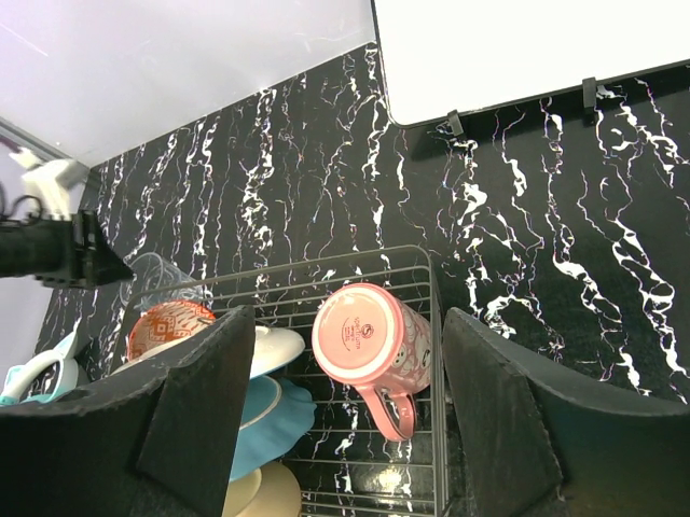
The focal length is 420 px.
<question>From this vantage point, how far off is the spot at pixel <343, 158>? (in centimeters)</question>
<answer>63.1</answer>
<question>Tell me how far into the scene the spot at pixel <508, 26> sits, measured from the camera. (in centimeters)</question>
<answer>49.1</answer>
<question>How far is the spot at pixel <413, 336> from where the picture was taken? (in centimeters)</question>
<answer>35.2</answer>
<question>I'd like to know which is nearer the camera: the spot at pixel <464, 420> or the spot at pixel <596, 360>.</question>
<answer>spot at pixel <464, 420></answer>
<question>How far off is the spot at pixel <343, 158> from the spot at pixel <169, 130>? (in centimeters)</question>
<answer>47.2</answer>
<question>the depth at the spot at pixel <169, 130>? (in centimeters)</question>
<answer>89.2</answer>
<question>how far away is the spot at pixel <410, 488> from the camera in this shot
(in centimeters)</question>
<answer>41.6</answer>
